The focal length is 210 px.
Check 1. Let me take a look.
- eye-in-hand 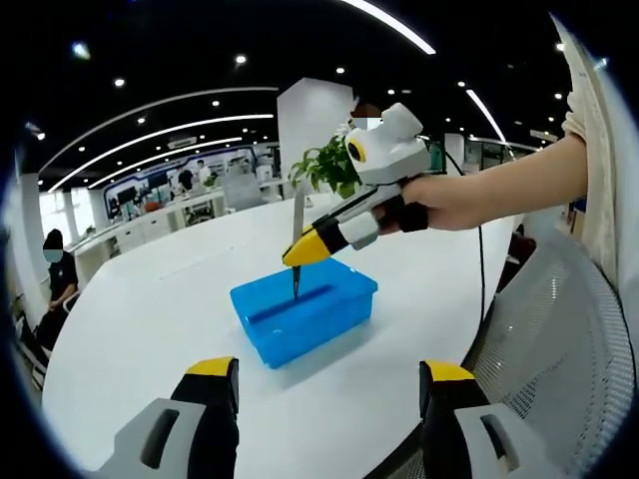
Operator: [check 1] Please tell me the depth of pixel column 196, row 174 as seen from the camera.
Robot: approx. 155.3 inches
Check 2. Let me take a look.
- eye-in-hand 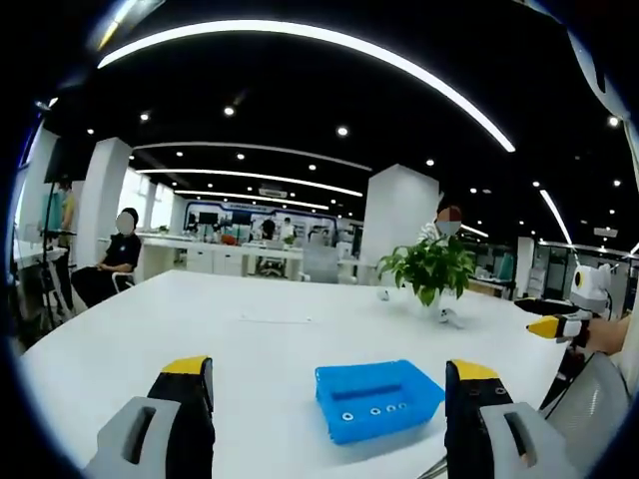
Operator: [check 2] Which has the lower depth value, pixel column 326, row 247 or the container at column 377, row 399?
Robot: the container at column 377, row 399
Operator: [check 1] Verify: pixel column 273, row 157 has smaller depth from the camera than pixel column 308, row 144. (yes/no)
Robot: no
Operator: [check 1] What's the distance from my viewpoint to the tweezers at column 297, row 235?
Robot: approx. 8.3 inches
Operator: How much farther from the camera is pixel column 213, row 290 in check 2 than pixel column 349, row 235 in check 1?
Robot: 21.7 inches
